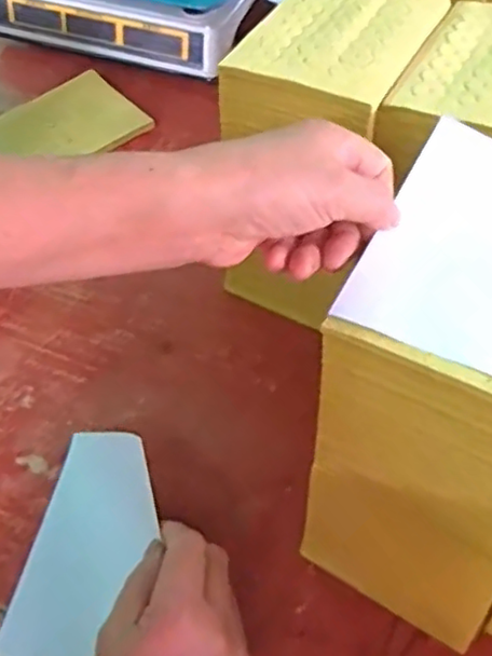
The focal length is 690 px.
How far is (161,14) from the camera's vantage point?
734 millimetres

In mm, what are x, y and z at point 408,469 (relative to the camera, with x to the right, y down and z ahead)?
(88, 74, 386)

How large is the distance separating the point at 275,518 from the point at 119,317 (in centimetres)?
21.3

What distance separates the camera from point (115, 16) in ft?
2.438

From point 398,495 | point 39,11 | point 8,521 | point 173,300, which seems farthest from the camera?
point 39,11

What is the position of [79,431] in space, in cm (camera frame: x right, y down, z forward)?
(-12.8, 7.6, 55.8)

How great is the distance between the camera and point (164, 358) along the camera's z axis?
23.11 inches

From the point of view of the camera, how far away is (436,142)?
0.383m

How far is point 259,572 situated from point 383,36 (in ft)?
1.245

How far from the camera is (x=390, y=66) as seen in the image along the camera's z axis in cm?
44.6

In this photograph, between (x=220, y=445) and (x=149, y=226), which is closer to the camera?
(x=149, y=226)

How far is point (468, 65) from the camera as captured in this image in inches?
17.73

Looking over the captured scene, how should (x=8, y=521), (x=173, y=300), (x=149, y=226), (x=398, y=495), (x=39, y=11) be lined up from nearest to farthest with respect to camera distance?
(x=149, y=226) < (x=398, y=495) < (x=8, y=521) < (x=173, y=300) < (x=39, y=11)

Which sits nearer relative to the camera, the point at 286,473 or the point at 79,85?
the point at 286,473

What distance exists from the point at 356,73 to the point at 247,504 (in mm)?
311

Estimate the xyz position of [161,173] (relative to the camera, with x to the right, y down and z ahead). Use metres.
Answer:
(-0.037, -0.068, 0.297)

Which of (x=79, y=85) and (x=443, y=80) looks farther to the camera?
(x=79, y=85)

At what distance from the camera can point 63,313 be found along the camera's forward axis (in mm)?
618

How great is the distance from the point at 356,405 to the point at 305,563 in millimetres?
171

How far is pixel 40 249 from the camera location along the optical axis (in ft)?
1.001

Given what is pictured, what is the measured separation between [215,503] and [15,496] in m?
0.146

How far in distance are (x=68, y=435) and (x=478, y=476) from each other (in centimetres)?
32.3

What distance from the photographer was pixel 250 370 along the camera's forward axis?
0.577 m
